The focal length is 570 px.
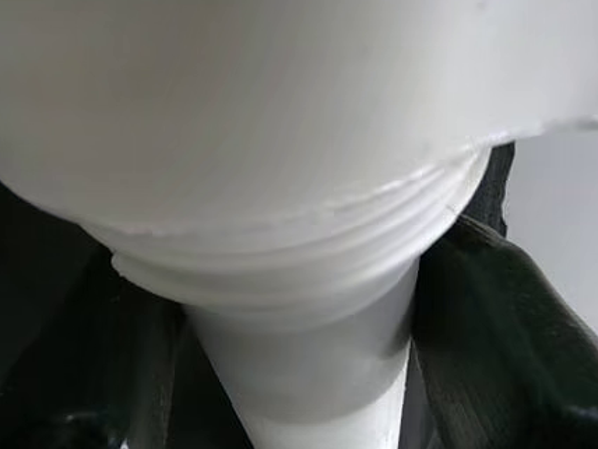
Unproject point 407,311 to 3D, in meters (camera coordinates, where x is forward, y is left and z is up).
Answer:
(0.082, -0.015, -0.012)

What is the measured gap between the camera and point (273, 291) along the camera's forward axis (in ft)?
0.21

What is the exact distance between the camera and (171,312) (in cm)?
7.2

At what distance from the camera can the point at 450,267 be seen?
0.242ft

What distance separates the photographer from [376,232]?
0.06 metres

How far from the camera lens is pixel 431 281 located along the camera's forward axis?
0.08 metres

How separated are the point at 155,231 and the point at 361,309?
0.03m

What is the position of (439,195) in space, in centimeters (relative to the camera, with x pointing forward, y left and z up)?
(6.3, -1.5, 0.3)

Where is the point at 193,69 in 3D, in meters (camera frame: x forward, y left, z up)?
(0.052, 0.010, 0.015)

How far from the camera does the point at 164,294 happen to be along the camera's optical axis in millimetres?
66

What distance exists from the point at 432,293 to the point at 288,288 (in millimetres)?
25

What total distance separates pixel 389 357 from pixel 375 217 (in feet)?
0.12

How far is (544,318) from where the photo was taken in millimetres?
65

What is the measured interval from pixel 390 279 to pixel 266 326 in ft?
0.05

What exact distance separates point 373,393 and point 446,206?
4.1 cm

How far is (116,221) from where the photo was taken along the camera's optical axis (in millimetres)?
56

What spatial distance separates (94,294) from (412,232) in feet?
0.12

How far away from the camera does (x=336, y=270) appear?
0.06 m
